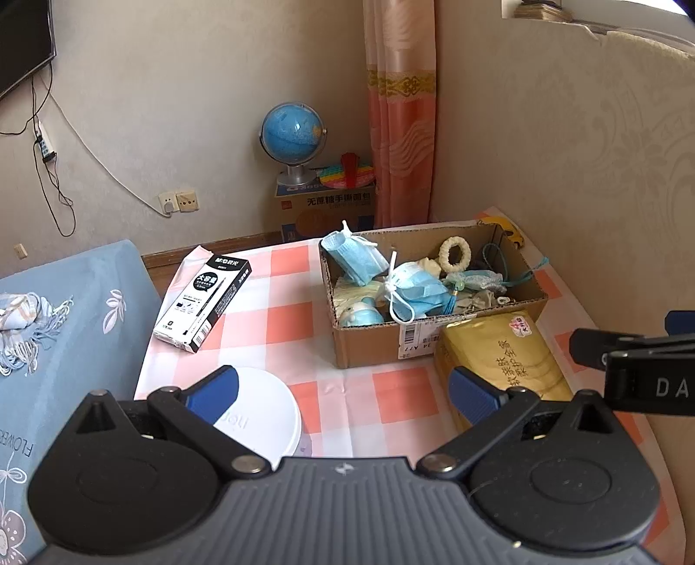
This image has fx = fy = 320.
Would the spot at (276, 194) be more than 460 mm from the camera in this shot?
yes
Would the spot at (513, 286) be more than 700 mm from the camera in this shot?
no
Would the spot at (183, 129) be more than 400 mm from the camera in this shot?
yes
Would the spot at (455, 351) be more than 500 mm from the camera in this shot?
no
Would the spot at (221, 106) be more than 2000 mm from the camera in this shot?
no
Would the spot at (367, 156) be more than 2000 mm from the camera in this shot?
no
